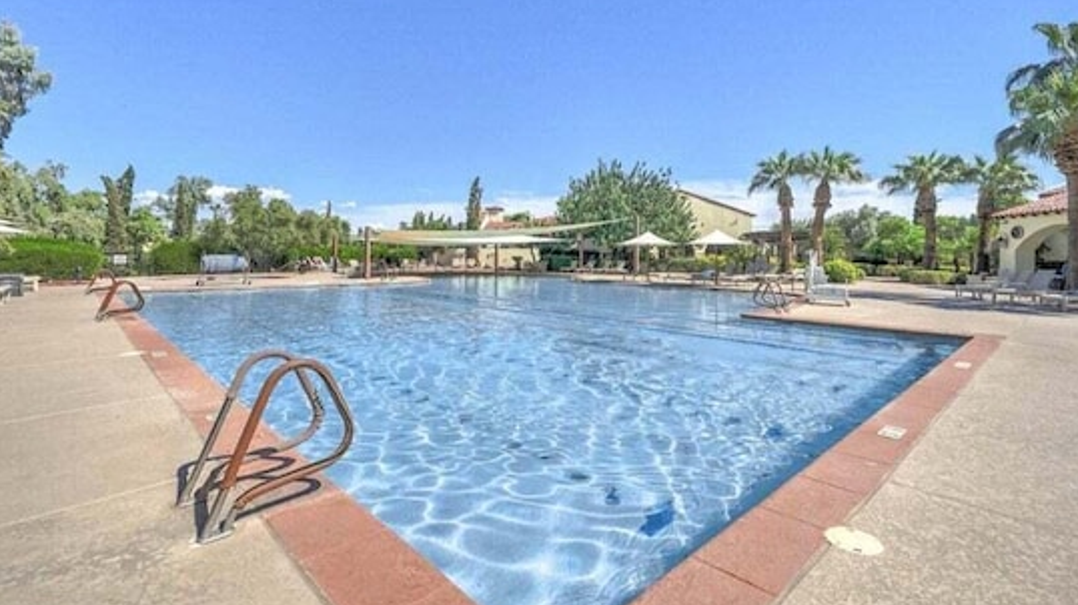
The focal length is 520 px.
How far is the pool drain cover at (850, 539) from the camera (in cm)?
242.0
